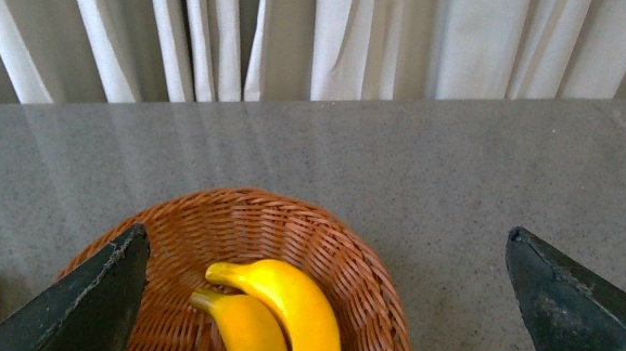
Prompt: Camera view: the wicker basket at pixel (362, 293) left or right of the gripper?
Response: right

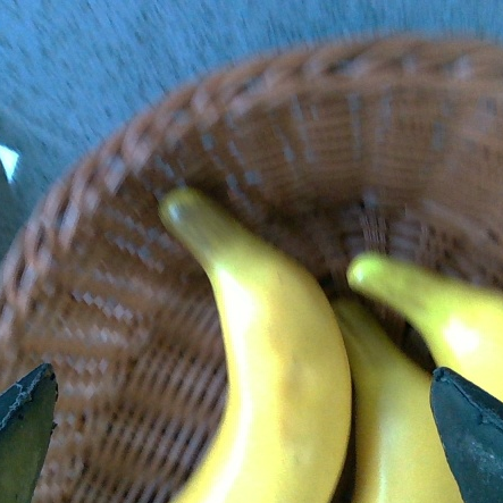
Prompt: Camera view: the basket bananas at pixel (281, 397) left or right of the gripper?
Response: right

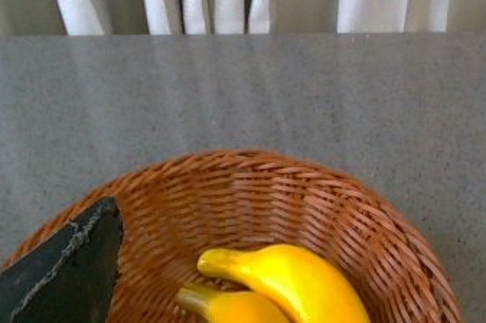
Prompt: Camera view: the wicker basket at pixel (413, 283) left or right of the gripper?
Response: right

